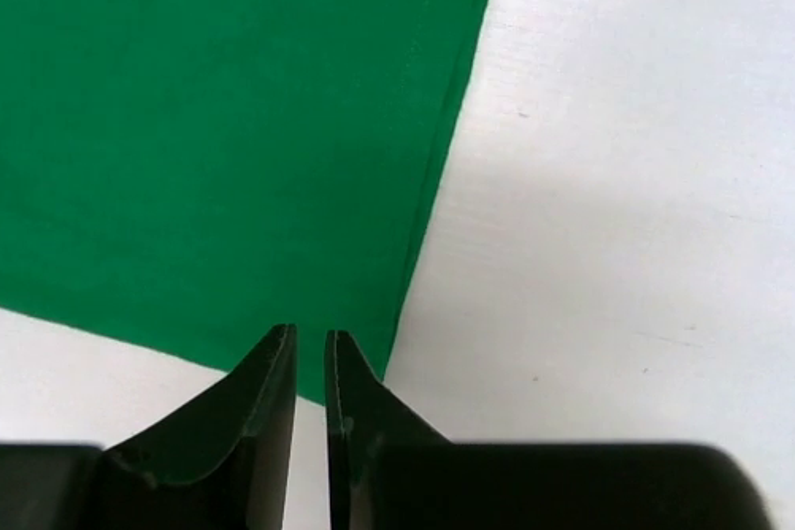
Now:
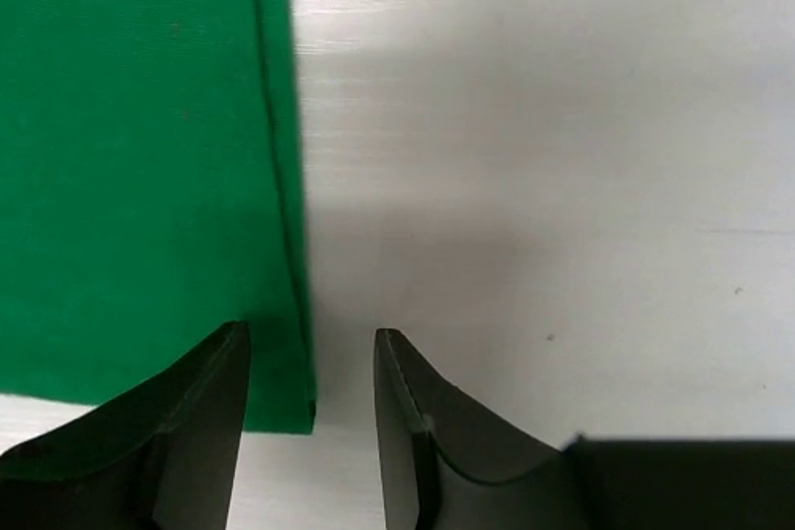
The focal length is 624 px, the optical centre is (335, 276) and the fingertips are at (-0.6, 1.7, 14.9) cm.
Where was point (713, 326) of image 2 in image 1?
[628, 388]
